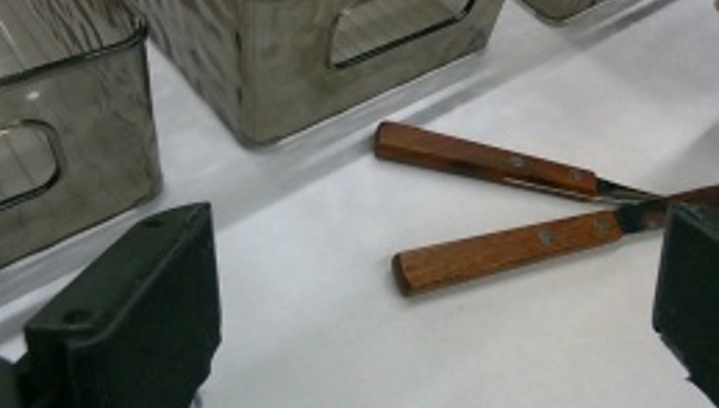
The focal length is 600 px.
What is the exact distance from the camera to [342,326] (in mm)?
212

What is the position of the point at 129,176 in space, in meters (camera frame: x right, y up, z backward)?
(-0.079, 0.010, -0.212)

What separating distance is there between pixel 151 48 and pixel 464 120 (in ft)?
0.488

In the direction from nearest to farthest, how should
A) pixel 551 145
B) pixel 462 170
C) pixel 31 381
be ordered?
pixel 31 381 < pixel 462 170 < pixel 551 145

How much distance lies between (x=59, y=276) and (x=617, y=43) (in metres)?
0.307

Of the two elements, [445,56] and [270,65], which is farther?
[445,56]

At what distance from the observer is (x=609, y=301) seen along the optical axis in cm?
23.3

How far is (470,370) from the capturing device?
208 mm

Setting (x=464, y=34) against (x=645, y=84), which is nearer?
(x=464, y=34)

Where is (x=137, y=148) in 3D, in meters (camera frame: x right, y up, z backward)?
(-0.074, 0.019, -0.204)

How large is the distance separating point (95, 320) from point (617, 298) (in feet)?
0.702

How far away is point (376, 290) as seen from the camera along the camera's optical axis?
0.731 ft

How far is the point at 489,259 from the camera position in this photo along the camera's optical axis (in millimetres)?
227

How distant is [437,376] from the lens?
206 mm

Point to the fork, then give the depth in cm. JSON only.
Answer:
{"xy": [526, 245], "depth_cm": 23.2}

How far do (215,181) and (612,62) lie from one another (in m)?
0.227

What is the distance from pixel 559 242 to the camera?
23.5 centimetres

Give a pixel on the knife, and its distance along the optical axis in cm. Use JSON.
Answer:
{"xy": [498, 159], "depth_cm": 25.7}

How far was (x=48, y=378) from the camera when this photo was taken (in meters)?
0.067
